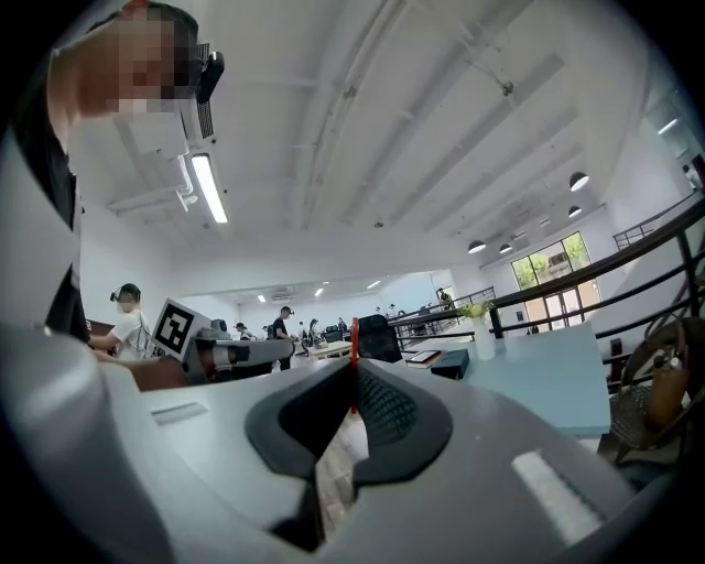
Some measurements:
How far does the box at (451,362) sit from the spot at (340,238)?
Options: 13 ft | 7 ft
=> 13 ft
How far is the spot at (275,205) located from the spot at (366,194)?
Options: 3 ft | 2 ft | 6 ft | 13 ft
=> 6 ft
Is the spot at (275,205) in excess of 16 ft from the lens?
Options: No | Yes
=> No
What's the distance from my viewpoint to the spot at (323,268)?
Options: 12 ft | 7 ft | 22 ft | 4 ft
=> 12 ft
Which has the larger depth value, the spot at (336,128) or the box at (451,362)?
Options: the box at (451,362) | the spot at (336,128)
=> the spot at (336,128)
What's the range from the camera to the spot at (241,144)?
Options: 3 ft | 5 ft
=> 5 ft
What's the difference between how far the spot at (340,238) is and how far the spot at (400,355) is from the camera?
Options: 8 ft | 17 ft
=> 8 ft
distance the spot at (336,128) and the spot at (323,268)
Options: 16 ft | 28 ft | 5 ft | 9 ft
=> 9 ft
